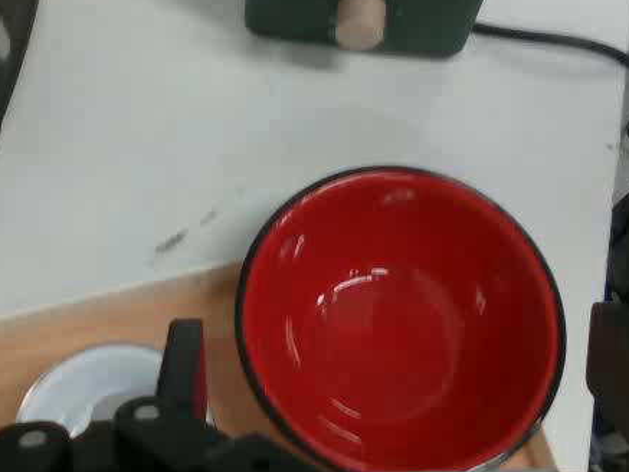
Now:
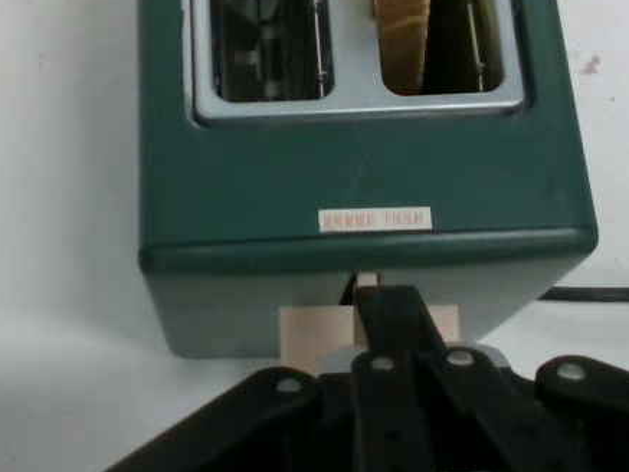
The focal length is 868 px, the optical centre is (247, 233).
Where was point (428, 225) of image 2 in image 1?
out of view
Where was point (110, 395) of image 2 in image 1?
[198, 49]
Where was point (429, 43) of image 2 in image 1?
out of view
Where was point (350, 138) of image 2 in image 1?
out of view
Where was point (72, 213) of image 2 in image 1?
out of view
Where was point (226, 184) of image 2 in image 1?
out of view
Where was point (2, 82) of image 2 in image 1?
out of view
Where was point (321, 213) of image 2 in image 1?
out of view
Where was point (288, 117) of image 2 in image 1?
out of view
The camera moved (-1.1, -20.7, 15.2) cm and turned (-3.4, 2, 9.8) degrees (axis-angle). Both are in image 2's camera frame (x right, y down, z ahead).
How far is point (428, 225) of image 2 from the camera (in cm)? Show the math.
In image 1: out of view, so can't triangulate
Estimated depth ≈ 23.5 cm
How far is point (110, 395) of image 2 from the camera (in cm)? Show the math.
In image 1: (198, 49)
Lens distortion: small
Without the rotation = (198, 49) rotated by (3.4, -2, -9.8) degrees = (131, 8)
Parallax in y = 8 - 395 = -387 px
Pixels from centre = 8 - 233 = -225 px
Depth = (focal length × move down - pixels from centre × move ahead) / parallax = (868 × (-20.7) - (-225) × 15.2) / (-387) = (-17967.6 - (-3420)) / (-387) = -14547.6 / (-387) = 37.6 cm
